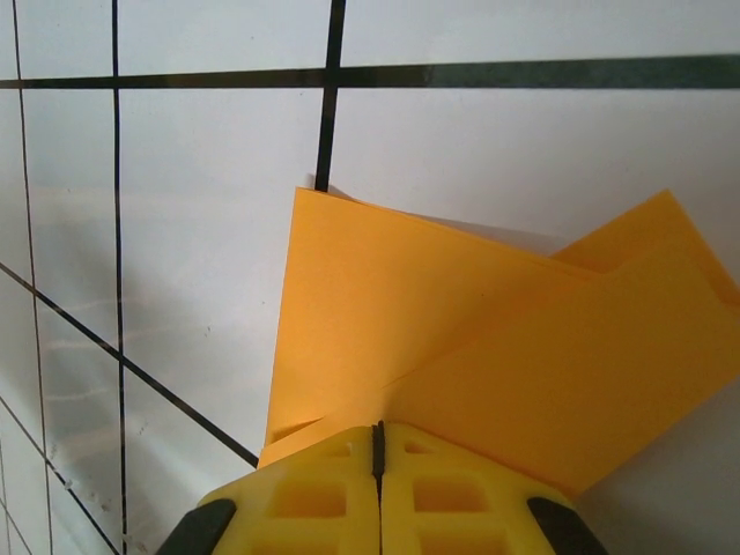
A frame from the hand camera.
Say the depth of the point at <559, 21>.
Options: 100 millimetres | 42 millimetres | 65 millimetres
65 millimetres
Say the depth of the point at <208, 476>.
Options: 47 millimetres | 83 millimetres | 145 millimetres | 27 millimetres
145 millimetres
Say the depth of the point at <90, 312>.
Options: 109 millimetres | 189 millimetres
189 millimetres
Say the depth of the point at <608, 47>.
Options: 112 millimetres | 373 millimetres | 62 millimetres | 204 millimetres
62 millimetres
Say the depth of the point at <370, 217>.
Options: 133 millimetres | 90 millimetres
90 millimetres
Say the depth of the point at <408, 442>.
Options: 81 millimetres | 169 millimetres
81 millimetres
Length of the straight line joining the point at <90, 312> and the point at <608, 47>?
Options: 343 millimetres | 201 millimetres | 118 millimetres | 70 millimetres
201 millimetres
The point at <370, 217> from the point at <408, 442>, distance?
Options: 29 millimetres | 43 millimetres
43 millimetres
